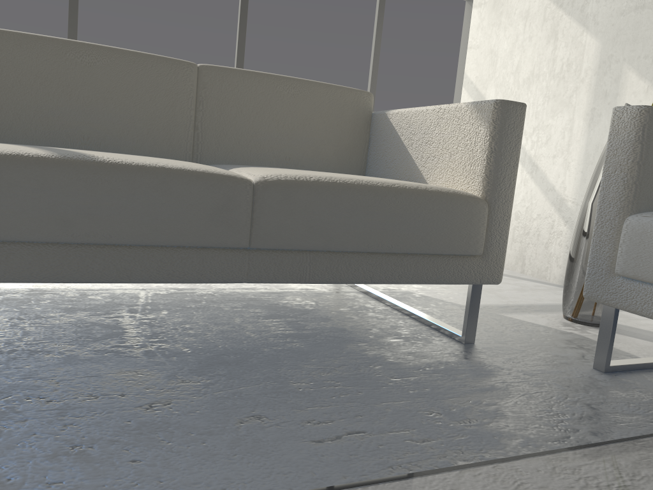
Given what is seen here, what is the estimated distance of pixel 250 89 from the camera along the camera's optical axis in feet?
5.40

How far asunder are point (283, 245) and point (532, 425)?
553 mm

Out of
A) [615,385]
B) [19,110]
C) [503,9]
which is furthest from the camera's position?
[503,9]

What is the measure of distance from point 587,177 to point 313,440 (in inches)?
75.4

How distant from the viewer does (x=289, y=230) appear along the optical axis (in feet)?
3.66

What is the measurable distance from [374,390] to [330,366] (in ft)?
0.43

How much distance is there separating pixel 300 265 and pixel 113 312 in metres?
0.52

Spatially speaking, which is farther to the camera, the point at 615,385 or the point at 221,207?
the point at 615,385

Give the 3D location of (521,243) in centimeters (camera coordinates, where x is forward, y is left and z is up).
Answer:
(262, -90, 1)

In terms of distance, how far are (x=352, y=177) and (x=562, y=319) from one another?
94cm

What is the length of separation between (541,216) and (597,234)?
4.24 feet

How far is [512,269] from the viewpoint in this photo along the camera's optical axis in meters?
2.67

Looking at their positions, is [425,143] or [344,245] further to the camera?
[425,143]

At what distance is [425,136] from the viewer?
155 cm

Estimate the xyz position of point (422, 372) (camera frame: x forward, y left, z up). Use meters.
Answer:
(1.16, -0.20, -0.26)

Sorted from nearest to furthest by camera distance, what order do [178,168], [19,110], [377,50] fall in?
[178,168] < [19,110] < [377,50]

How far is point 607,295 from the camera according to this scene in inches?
49.2

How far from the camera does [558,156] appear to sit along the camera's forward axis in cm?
244

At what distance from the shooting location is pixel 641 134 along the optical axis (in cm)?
120

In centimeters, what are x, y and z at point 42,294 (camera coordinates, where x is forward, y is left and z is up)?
(146, 74, -13)

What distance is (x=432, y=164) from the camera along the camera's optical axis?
152 centimetres

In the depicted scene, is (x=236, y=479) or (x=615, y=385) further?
(x=615, y=385)

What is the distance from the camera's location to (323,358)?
3.89 feet
